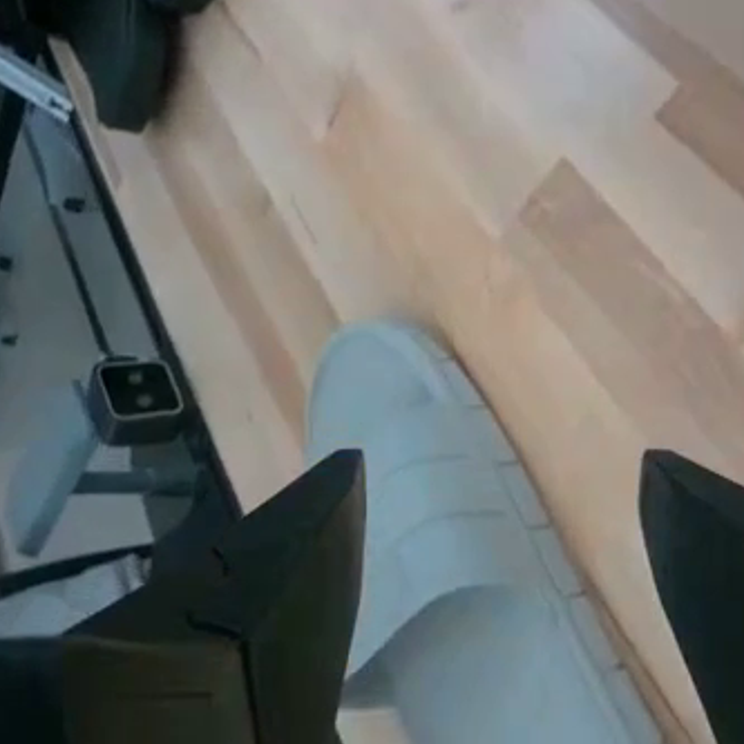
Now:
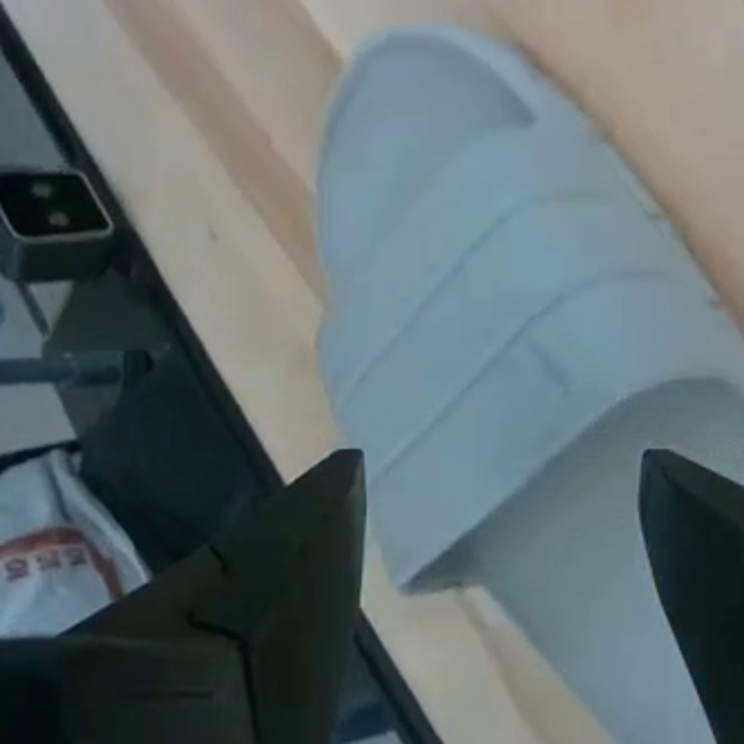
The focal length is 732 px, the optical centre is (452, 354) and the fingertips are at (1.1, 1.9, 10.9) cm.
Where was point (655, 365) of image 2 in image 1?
[475, 571]
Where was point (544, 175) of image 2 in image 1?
[429, 442]
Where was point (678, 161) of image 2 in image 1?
[528, 426]
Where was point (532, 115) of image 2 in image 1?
[431, 396]
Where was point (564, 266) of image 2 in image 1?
[425, 503]
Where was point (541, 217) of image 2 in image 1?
[421, 472]
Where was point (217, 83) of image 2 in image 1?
[262, 318]
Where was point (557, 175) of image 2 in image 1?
[437, 443]
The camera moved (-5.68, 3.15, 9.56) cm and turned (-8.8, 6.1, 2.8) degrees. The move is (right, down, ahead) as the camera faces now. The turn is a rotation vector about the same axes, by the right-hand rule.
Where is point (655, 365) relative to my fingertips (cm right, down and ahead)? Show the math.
In image 1: (475, 571)
Lens distortion: small
With the camera's turn undone = (475, 571) rotated by (8.8, -6.1, -2.8) degrees = (405, 454)
Disparity in x = 405 - 655 = -250 px
Pixels from centre = 405 - 452 = -47 px
Depth = (focal length * move right - pixels from centre * move ahead) / disparity = (732 * (-5.68) - (-47) * 9.56) / (-250) = (-4157.76 - (-449.32)) / (-250) = -3708.44 / (-250) = 14.8 cm
Right of the camera = (x - centre x) * depth / focal length = (655 - 452) * 14.8 / 732 = 4.1 cm
Down from the camera = (y - centre y) * depth / focal length = (365 - 354) * 14.8 / 732 = 0.2 cm
Offset = (right, down, depth) - fingertips = (4.1, 0.2, 14.8) - (1.1, 1.9, 10.9) = (3.0, -1.7, 3.9) cm
Would the fingertips close on that exact spot? no
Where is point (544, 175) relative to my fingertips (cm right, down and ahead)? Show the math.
In image 1: (429, 442)
Lens distortion: small
With the camera's turn undone = (429, 442) rotated by (8.8, -6.1, -2.8) degrees = (352, 332)
Disparity in x = 352 - 544 = -192 px
Pixels from centre = 352 - 452 = -100 px
Depth = (focal length * move right - pixels from centre * move ahead) / disparity = (732 * (-5.68) - (-100) * 9.56) / (-192) = (-4157.76 - (-956)) / (-192) = -3201.76 / (-192) = 16.7 cm
Right of the camera = (x - centre x) * depth / focal length = (544 - 452) * 16.7 / 732 = 2.1 cm
Down from the camera = (y - centre y) * depth / focal length = (175 - 354) * 16.7 / 732 = -4.1 cm
Offset = (right, down, depth) - fingertips = (2.1, -4.1, 16.7) - (1.1, 1.9, 10.9) = (1.0, -6.0, 5.8) cm
Would the fingertips close on that exact spot? no
